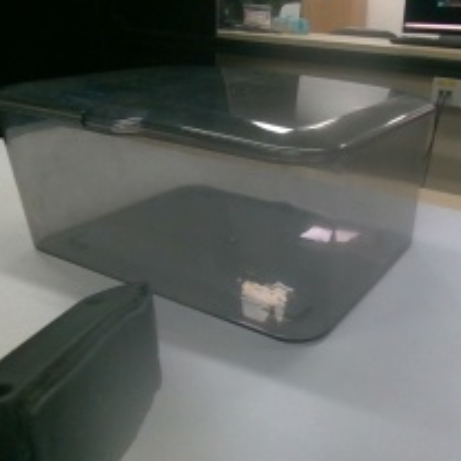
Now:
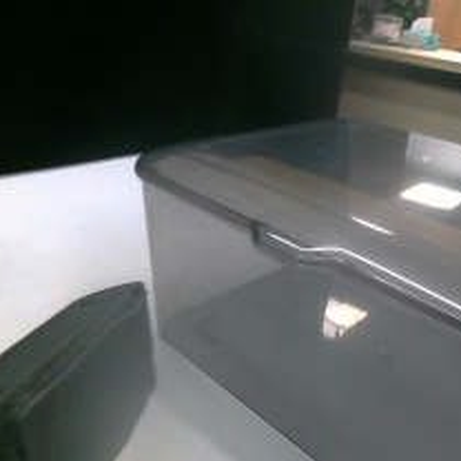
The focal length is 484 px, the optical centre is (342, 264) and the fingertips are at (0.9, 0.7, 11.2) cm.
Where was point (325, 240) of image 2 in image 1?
[132, 117]
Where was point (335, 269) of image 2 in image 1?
[142, 136]
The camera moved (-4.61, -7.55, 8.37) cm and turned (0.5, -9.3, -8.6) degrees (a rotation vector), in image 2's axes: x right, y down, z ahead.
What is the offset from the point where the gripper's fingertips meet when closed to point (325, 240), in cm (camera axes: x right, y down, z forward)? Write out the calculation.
Same point in image 1: (132, 117)
Lens distortion: small
With the camera's turn undone = (132, 117) rotated by (-0.5, 9.3, 8.6) degrees = (242, 106)
Disparity in y = 106 - 240 = -134 px
Pixels from centre = 106 - 264 = -158 px
Depth = (focal length × move down - pixels from centre × move ahead) / disparity = (484 × (-7.55) - (-158) × 8.37) / (-134) = (-3654.2 - (-1322.46)) / (-134) = -2331.74 / (-134) = 17.4 cm
Right of the camera = (x - centre x) × depth / focal length = (325 - 342) × 17.4 / 484 = -0.6 cm
Down from the camera = (y - centre y) × depth / focal length = (240 - 264) × 17.4 / 484 = -0.9 cm
Offset = (right, down, depth) - fingertips = (-0.6, -0.9, 17.4) - (0.9, 0.7, 11.2) = (-1.5, -1.6, 6.2) cm
Would closing now pinch that exact spot? no
